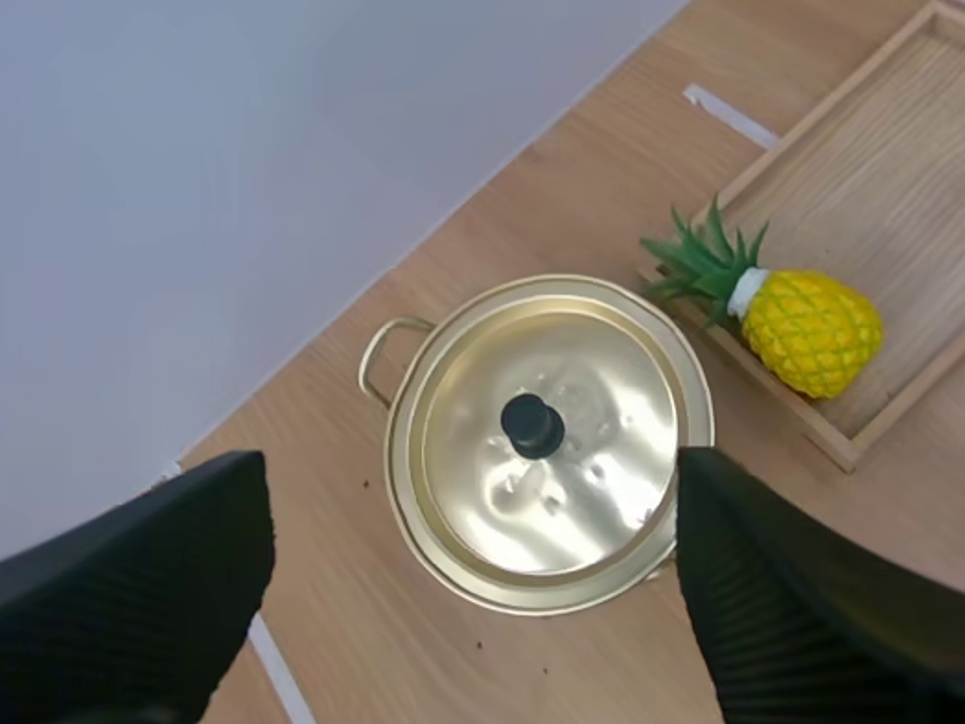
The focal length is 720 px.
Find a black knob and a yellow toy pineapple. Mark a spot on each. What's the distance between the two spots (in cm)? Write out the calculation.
Black knob: at (531, 426), depth ≈ 33.0 cm
Yellow toy pineapple: at (814, 330), depth ≈ 34.4 cm
Offset across the image ≈ 14.3 cm
Depth offset = 34.4 - 33.0 = 1.4 cm
Distance = √(offset across the image² + depth offset²) = √(14.3² + 1.4²) = 14.4 cm
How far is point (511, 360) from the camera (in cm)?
37.9
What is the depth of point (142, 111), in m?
0.334
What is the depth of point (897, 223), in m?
0.413
